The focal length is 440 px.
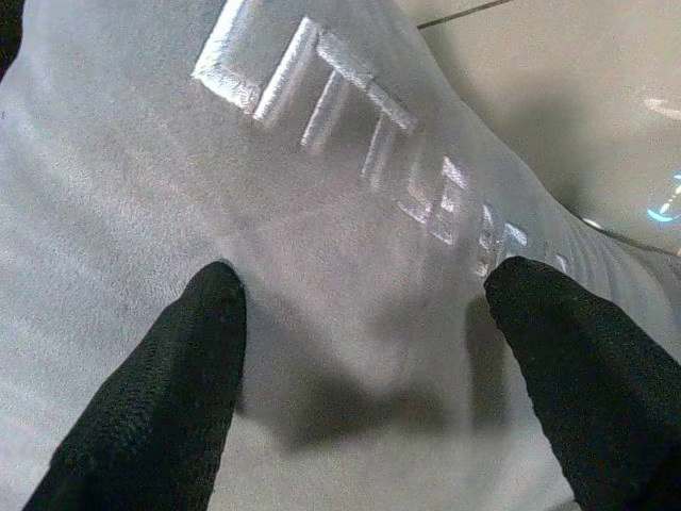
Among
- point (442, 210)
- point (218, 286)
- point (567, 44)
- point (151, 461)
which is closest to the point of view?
point (151, 461)

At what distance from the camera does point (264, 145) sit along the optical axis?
9.1 centimetres

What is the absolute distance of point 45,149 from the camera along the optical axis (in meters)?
0.088

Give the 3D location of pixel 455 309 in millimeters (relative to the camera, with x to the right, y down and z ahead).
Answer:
(30, 14, 116)

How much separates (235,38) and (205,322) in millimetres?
55

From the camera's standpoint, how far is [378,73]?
0.097 metres

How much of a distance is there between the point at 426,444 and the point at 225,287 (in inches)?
2.73

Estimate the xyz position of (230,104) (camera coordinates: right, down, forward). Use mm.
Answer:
(-23, -31, 87)

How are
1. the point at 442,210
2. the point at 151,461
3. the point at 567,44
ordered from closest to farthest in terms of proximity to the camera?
the point at 151,461 < the point at 442,210 < the point at 567,44

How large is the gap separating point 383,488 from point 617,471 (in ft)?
0.217

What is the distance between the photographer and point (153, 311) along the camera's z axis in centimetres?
9.8

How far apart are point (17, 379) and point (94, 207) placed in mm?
42

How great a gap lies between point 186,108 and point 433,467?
110 mm

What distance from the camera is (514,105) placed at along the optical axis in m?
0.333

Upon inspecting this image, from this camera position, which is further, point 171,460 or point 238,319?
point 238,319

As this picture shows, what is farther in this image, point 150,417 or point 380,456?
point 380,456

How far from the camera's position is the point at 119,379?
6.5cm

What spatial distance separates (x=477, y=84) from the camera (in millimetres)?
343

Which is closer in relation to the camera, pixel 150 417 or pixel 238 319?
pixel 150 417

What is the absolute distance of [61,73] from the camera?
84 millimetres

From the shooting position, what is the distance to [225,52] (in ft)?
0.276

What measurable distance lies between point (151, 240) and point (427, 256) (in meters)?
0.065

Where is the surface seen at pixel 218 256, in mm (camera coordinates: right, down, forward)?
(-28, -1, 96)
